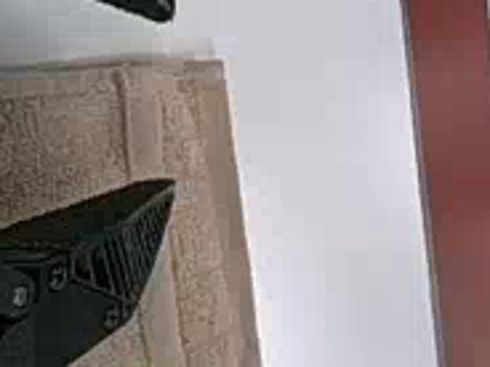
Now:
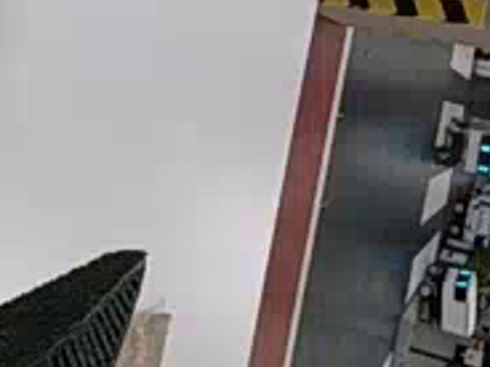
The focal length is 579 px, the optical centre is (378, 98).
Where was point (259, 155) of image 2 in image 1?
out of view
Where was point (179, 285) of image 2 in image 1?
[232, 0]
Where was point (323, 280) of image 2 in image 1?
out of view
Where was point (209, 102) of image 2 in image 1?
out of view
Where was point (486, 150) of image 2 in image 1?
out of view
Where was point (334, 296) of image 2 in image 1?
out of view
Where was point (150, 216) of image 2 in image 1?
out of view
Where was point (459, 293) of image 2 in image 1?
out of view
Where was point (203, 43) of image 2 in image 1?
out of view
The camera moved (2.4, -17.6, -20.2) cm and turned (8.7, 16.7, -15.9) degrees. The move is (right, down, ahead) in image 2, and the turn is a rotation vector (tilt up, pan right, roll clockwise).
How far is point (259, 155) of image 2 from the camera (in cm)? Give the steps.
Same point in image 1: out of view, so can't triangulate
Depth by eye ≈ 52.7 cm
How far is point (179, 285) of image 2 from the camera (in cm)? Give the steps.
Same point in image 1: (232, 0)
Lens distortion: small
Corrected for the turn = (232, 0) rotated by (-8.7, -16.7, 15.9) degrees = (65, 17)
Disparity in y = 17 - 285 = -268 px
Pixels from centre = 17 - 98 = -81 px
Depth = (focal length * move down - pixels from centre * move ahead) / disparity = (579 * (-17.6) - (-81) * (-20.2)) / (-268) = (-10190.4 - 1636.2) / (-268) = -11826.6 / (-268) = 44.1 cm
